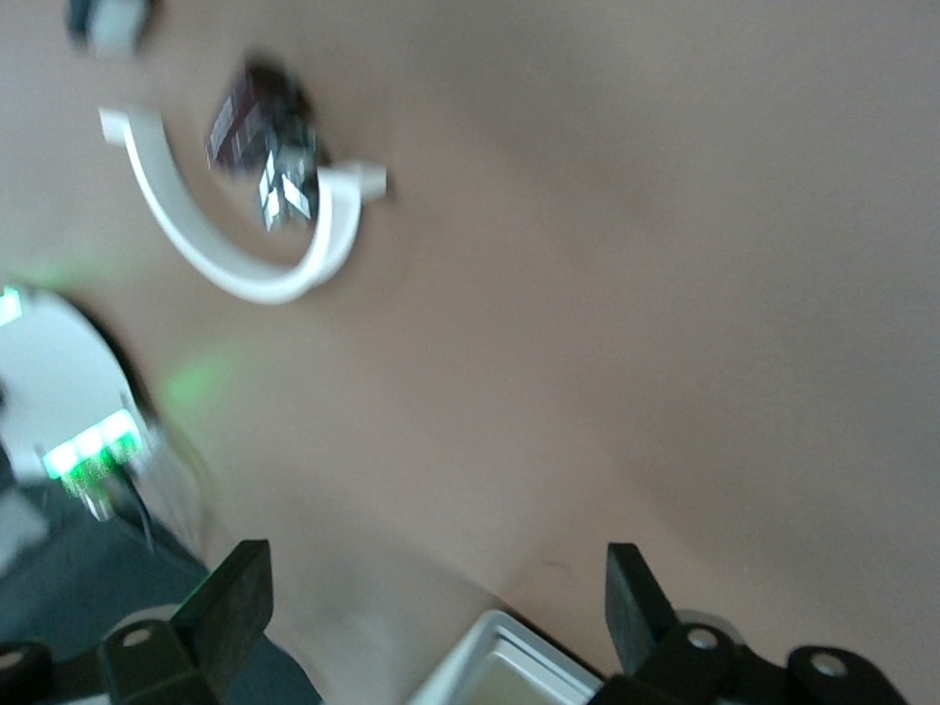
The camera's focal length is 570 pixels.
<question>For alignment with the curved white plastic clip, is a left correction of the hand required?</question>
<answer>Yes</answer>
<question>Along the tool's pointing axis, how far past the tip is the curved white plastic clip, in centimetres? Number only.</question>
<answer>13.0</answer>
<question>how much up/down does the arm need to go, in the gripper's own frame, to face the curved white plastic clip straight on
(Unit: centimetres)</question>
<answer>up 13.8</answer>
